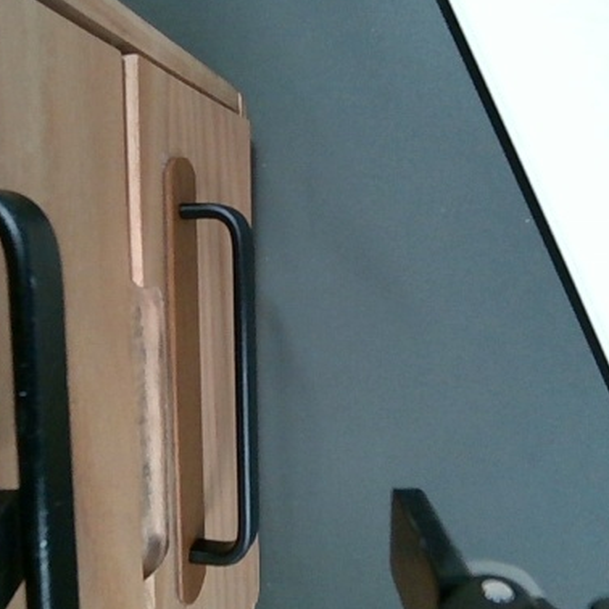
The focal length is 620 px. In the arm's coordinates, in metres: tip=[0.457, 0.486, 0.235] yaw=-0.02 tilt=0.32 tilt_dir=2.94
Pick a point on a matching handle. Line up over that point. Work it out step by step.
Matching handle: at (244, 384)
Where the gripper would land: (351, 341)
Error right in the picture ≈ -0.028 m
Error up in the picture ≈ 0.001 m
Picture right, in the arm's axes = (cos(yaw), sin(yaw)) = (cos(-0.02), sin(-0.02)) = (1.000, -0.020)
Picture up, in the arm's axes = (-sin(yaw), cos(yaw)) = (0.020, 1.000)
Move = error right · picture right + error up · picture up = -0.028 · (1.000, -0.020) + 0.001 · (0.020, 1.000) = (-0.028, 0.002) m
Target = tip + move = (0.457, 0.486) + (-0.028, 0.002) = (0.429, 0.488) m
Length of the move = √((-0.028)² + 0.002²) = 0.028 m
Lined up to begin with (within 0.02 m)? 0.028 ≥ 0.02, so no
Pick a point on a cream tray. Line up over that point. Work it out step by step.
Cream tray: at (588, 94)
Where the gripper would land: (351, 341)
Error right in the picture ≈ 0.133 m
Error up in the picture ≈ 0.144 m
Picture right, in the arm's axes = (cos(yaw), sin(yaw)) = (cos(-0.02), sin(-0.02)) = (1.000, -0.020)
Picture up, in the arm's axes = (-sin(yaw), cos(yaw)) = (0.020, 1.000)
Move = error right · picture right + error up · picture up = 0.133 · (1.000, -0.020) + 0.144 · (0.020, 1.000) = (0.136, 0.141) m
Target = tip + move = (0.457, 0.486) + (0.136, 0.141) = (0.593, 0.627) m
Length of the move = √(0.136² + 0.141²) = 0.196 m
Lined up to begin with (within 0.02 m)? 0.196 ≥ 0.02, so no
